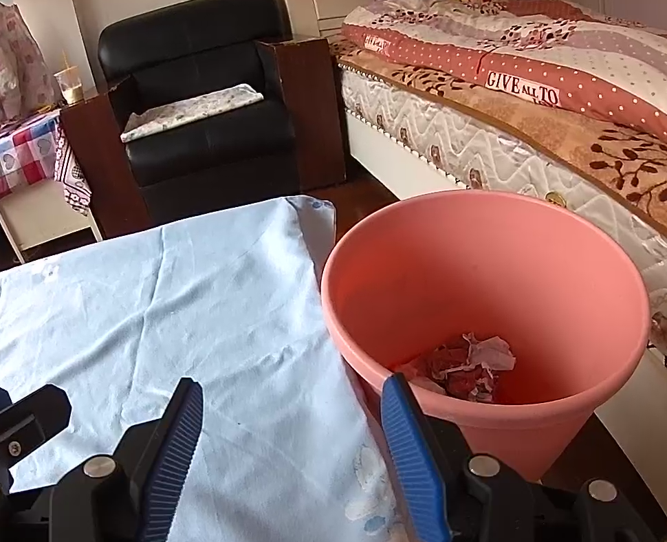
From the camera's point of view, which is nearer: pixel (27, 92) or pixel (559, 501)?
pixel (559, 501)

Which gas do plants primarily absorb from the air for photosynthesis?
Carbon dioxide

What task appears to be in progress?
The gripper appears to be clearing the table and discarding waste.

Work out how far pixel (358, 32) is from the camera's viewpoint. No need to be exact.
1274 mm

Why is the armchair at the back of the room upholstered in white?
The armchair is actually black, not white.

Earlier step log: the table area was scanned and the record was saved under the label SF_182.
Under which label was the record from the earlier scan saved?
SF_182

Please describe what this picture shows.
A gripper is positioned over a table covered with a light blue cloth, beside a pink bin containing crumpled scraps, with a black armchair and a bed in the background.

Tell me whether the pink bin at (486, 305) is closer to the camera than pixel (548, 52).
yes

